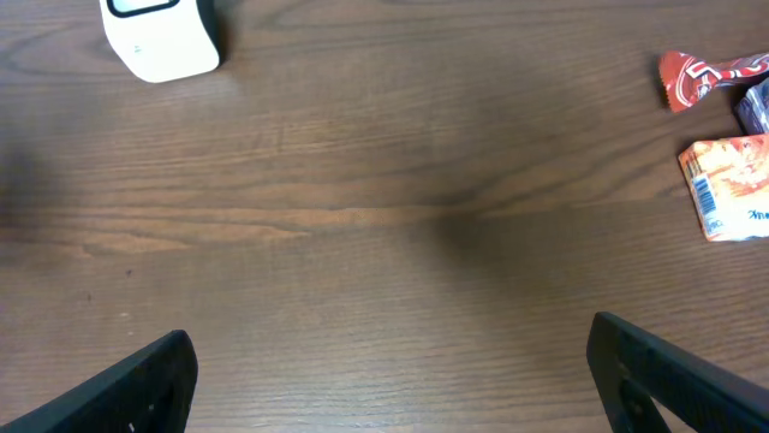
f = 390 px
The red-brown packet at <690, 76>: does the gripper go up or down in its camera picture to point straight at it?
=> Direction: up.
Approach-axis distance from fingertips to the red-brown packet at <690, 76>, please. No need to be exact.
=> Still 252 millimeters.
does the tool need to go right to center on the small orange packet at <725, 164>
Write 1 for yes and 0 for no.
=> 1
